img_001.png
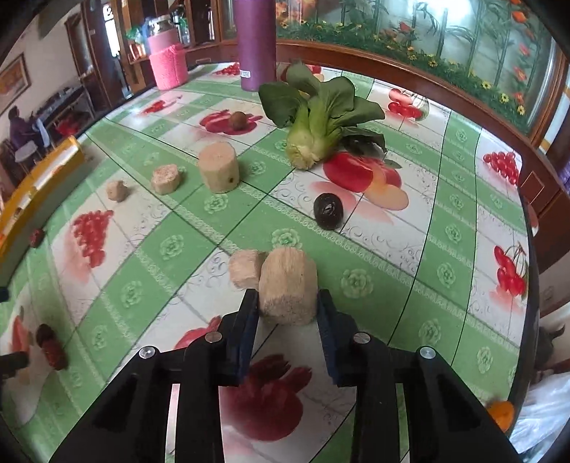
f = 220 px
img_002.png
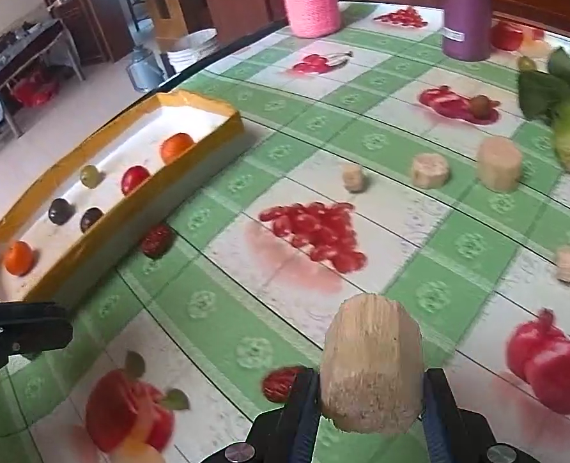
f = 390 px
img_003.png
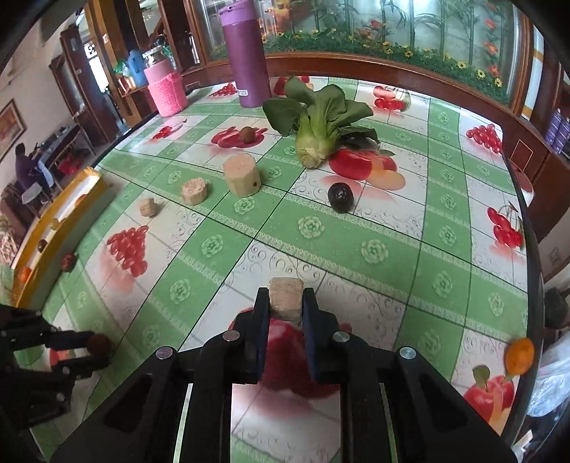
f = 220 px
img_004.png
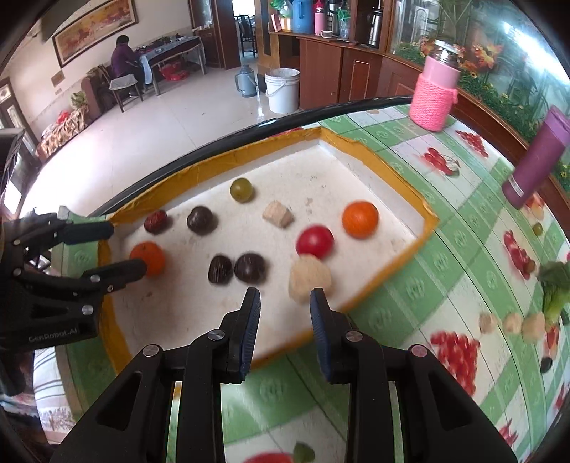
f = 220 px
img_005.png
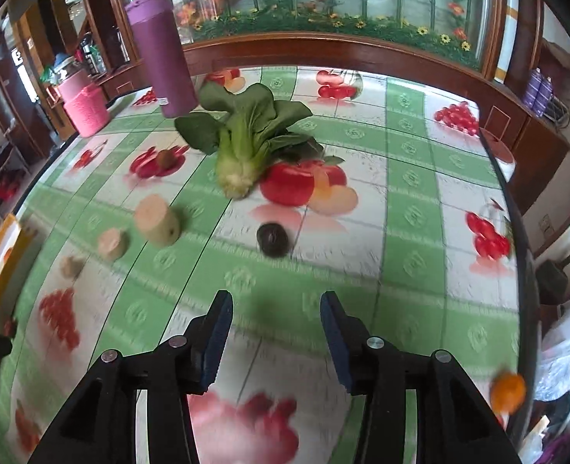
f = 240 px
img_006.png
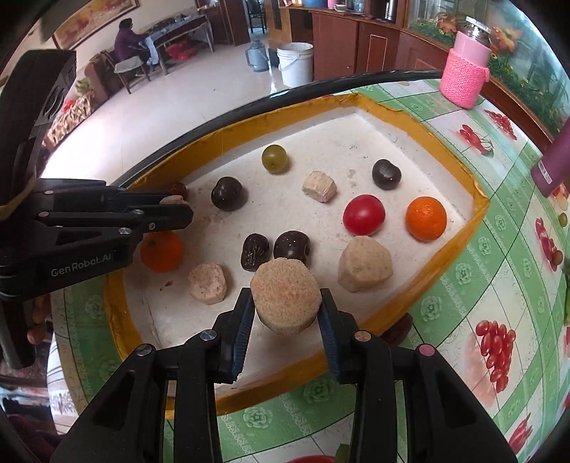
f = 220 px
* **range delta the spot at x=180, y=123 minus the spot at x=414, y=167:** 1.315 m
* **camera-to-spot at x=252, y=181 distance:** 0.193 m
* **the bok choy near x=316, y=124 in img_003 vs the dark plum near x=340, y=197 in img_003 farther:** The bok choy
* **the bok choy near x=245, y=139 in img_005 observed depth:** 0.192 m
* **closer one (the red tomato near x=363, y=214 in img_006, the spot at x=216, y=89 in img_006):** The red tomato near x=363, y=214 in img_006
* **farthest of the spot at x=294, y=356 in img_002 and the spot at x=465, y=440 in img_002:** The spot at x=294, y=356 in img_002
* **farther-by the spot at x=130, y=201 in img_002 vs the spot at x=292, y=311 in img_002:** 0.050 m
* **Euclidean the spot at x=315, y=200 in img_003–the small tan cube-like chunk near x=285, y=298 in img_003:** 0.117 m
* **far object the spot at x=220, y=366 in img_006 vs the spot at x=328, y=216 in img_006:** The spot at x=328, y=216 in img_006
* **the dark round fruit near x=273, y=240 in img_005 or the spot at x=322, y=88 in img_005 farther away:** The spot at x=322, y=88 in img_005
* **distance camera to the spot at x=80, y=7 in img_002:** 3.036 m
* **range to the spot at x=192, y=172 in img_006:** 0.190 m
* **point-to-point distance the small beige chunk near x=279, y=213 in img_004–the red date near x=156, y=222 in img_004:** 0.129 m
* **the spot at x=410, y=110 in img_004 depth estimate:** 0.322 m
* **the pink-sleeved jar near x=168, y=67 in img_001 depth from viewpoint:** 0.327 m
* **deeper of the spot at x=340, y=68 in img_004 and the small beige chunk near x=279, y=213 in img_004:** The spot at x=340, y=68 in img_004
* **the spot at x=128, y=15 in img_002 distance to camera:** 3.768 m
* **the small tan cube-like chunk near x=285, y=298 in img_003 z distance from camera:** 0.110 m
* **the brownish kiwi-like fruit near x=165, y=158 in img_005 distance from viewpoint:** 0.228 m
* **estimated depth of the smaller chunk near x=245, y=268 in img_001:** 0.125 m
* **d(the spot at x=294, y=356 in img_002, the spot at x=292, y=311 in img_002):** 0.031 m
